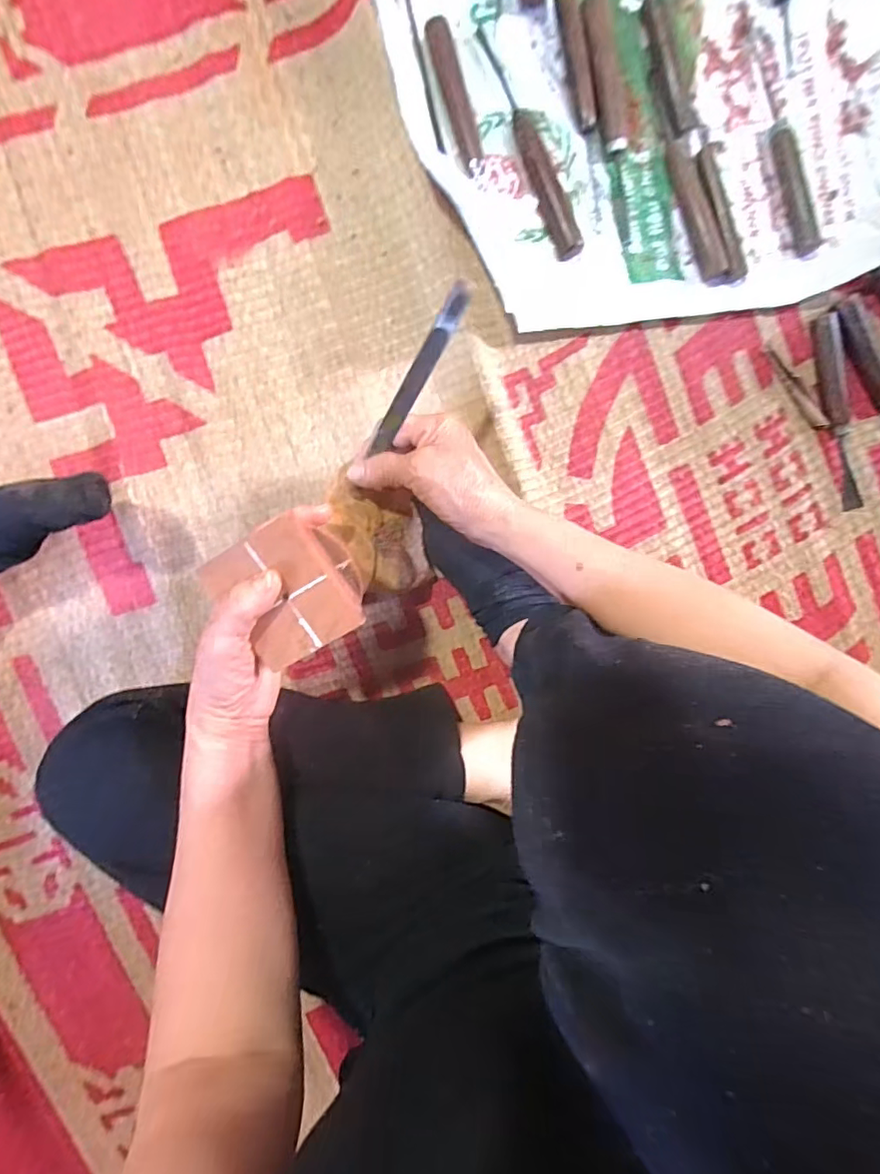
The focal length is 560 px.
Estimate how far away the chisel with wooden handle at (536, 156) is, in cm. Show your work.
Edges: (480, 25), (568, 260)
Physical size: about 20.5 cm
Size in the image = sqrt((568 - 480)^2 + (260 - 25)^2) = 251 px
Distance = focal length * physical size / size in the image = 560 * 20.5 / 251 = 45.7 cm
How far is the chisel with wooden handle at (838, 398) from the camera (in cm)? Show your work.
Edges: (824, 309), (849, 511)
Physical size: about 18.0 cm
Size in the image = sqrt((849 - 824)^2 + (511 - 309)^2) = 204 px
Distance = focal length * physical size / size in the image = 560 * 18.0 / 204 = 49.4 cm
